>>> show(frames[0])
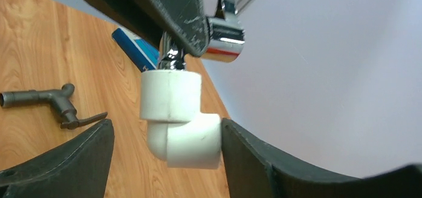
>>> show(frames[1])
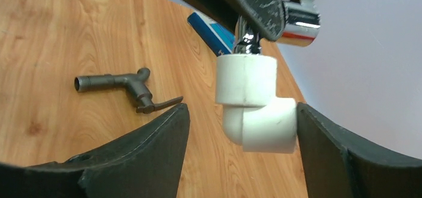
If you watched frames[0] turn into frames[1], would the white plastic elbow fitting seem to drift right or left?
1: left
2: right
2

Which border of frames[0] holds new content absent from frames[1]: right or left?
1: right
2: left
1

